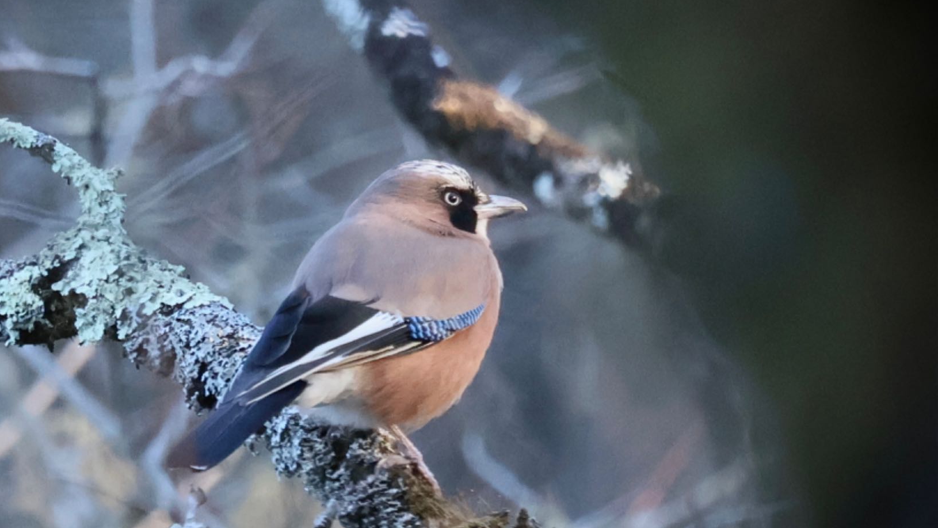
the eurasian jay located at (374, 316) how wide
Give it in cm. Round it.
roughly 13 cm

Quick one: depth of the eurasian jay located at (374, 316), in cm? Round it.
Somewhere near 78 cm.

